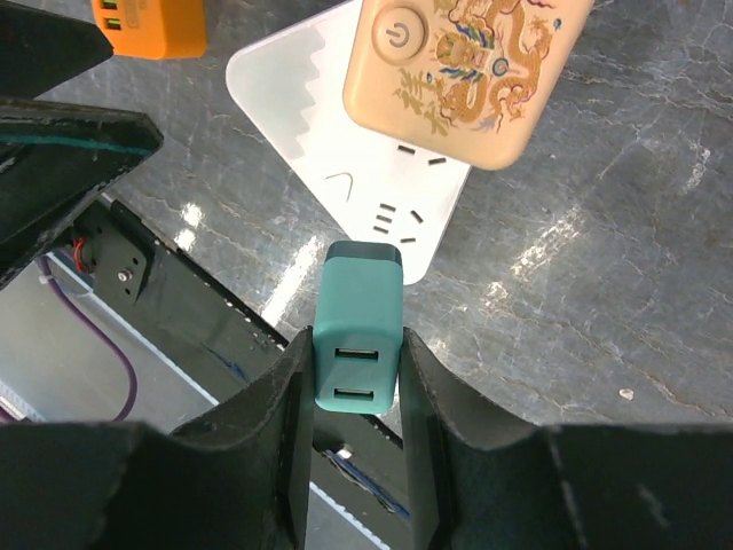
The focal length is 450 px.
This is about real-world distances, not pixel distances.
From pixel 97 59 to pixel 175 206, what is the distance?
0.461ft

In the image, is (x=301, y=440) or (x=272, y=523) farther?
(x=301, y=440)

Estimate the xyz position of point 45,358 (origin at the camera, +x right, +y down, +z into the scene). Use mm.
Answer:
(-391, 100, 543)

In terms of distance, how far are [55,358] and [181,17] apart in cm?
46.6

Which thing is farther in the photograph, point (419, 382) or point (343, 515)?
point (343, 515)

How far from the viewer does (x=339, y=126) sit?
196mm

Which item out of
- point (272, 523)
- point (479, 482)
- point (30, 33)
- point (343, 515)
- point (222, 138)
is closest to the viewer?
point (479, 482)

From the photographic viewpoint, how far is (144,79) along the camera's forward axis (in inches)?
11.18

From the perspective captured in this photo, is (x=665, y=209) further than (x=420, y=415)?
Yes

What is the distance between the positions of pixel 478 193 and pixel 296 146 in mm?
92

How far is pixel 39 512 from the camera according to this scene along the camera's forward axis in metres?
0.031

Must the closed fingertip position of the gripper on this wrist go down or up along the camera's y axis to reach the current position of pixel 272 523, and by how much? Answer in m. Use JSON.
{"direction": "down", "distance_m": 0.019}

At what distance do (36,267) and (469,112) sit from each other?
490 millimetres

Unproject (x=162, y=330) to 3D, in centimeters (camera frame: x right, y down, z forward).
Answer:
(-18.1, 4.8, 40.0)

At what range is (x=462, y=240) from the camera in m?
0.241

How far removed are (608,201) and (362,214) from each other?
0.369ft

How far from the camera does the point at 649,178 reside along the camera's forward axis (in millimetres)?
190

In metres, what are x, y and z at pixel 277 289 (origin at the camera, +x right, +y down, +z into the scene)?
(-0.061, 0.009, 0.319)

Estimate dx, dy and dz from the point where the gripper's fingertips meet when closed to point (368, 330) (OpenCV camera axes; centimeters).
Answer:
(0.3, -0.6, -2.3)

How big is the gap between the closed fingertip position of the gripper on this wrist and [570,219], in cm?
12.7

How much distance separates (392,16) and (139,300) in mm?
358

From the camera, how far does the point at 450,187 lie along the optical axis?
19.9cm

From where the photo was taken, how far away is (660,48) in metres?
0.169

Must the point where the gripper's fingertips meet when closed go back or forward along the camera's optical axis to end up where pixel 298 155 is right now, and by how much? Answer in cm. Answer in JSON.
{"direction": "forward", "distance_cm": 6.0}

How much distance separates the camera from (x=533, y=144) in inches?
8.02

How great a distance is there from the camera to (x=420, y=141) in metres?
0.133

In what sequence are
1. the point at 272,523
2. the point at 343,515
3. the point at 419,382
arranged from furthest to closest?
the point at 343,515
the point at 419,382
the point at 272,523
